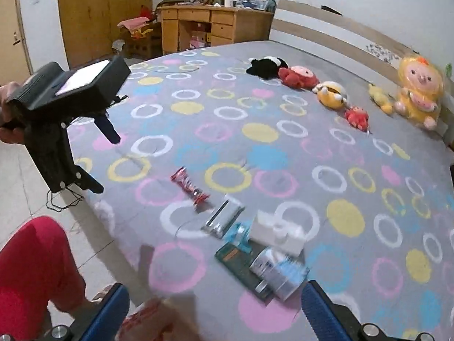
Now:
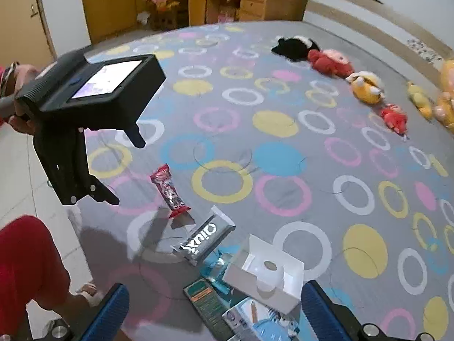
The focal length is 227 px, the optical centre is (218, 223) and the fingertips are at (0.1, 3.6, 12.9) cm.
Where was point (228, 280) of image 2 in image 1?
[252, 235]
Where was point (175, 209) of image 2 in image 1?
[198, 198]
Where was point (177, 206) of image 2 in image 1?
[199, 196]
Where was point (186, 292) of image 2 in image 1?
[218, 256]
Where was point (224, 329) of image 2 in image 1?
[252, 279]
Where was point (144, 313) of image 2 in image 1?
[185, 278]
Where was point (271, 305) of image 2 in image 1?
[286, 249]
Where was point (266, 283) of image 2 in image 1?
[280, 232]
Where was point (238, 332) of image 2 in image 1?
[265, 276]
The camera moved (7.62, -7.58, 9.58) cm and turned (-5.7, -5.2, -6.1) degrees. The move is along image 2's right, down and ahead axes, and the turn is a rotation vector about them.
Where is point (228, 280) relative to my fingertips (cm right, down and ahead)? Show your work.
Same point in image 1: (252, 235)
Lens distortion: small
Without the rotation = (252, 235) rotated by (5.7, 5.2, 6.1) degrees = (273, 217)
Parallax in y = 217 - 280 = -63 px
Pixels from centre = 217 - 223 = -6 px
Depth = (focal length * move down - pixels from centre * move ahead) / parallax = (227 * (-7.58) - (-6) * 9.58) / (-63) = (-1720.66 - (-57.48)) / (-63) = -1663.18 / (-63) = 26.4 cm
Right of the camera ≈ 1.2 cm
Down from the camera ≈ 6.8 cm
Offset = (right, down, depth) - fingertips = (1.2, 6.8, 26.4) - (0.1, 3.6, 12.9) = (1.1, 3.2, 13.5) cm
Between the fingers? no
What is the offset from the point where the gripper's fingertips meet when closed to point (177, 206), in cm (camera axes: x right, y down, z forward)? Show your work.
Same point in image 1: (199, 196)
Lens distortion: small
Without the rotation = (199, 196) rotated by (5.7, 5.2, 6.1) degrees = (224, 172)
Parallax in x = 224 - 177 = 47 px
Pixels from centre = 224 - 218 = 6 px
Depth = (focal length * move right - pixels from centre * move ahead) / parallax = (227 * 7.62 - 6 * 9.58) / 47 = (1729.74 - 57.48) / 47 = 1672.26 / 47 = 35.6 cm
Right of the camera = (x - centre x) * depth / focal length = (177 - 218) * 35.6 / 227 = -6.4 cm
Down from the camera = (y - centre y) * depth / focal length = (206 - 223) * 35.6 / 227 = -2.7 cm
Offset = (right, down, depth) - fingertips = (-6.4, -2.7, 35.6) - (0.1, 3.6, 12.9) = (-6.5, -6.3, 22.7) cm
Between the fingers? no
